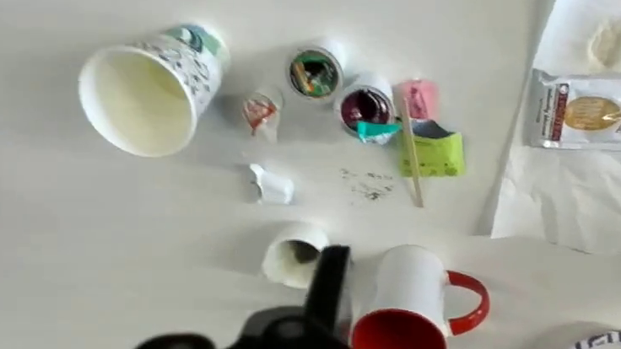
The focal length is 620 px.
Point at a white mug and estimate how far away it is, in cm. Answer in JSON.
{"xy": [407, 286], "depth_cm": 57.3}
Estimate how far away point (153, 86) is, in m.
0.49
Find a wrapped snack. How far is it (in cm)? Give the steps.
Location: (591, 110)
Opposite edges: (588, 148), (590, 75)
Size in the image = sqrt((590 - 588)^2 + (148 - 75)^2) = 73 px
True size ≈ 6.4 cm
Depth = focal length * true size / size in the image = 620 * 6.4 / 73 = 54.4 cm
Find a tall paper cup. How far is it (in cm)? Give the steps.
Location: (150, 96)
Opposite edges: (86, 117), (224, 73)
Size in the image = sqrt((224 - 86)^2 + (117 - 73)^2) = 145 px
True size ≈ 11.1 cm
Depth = focal length * true size / size in the image = 620 * 11.1 / 145 = 47.5 cm
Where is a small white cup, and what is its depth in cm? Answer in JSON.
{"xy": [295, 256], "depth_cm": 62.7}
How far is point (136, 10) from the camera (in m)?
0.53
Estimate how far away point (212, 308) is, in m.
0.73
